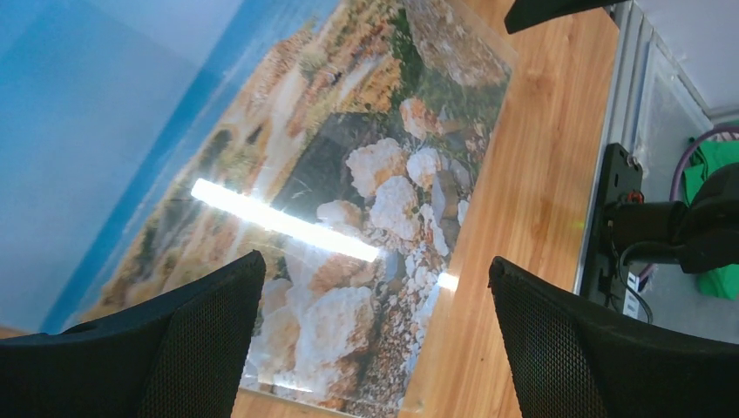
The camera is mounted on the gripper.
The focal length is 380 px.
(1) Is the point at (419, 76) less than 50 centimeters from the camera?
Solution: yes
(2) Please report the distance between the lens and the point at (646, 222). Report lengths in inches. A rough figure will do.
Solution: 14
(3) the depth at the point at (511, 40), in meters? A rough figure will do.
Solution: 0.34
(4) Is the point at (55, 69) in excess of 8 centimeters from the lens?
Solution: yes
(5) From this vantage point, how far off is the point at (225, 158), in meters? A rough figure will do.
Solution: 0.20
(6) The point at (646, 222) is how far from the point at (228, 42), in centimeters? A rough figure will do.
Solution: 39
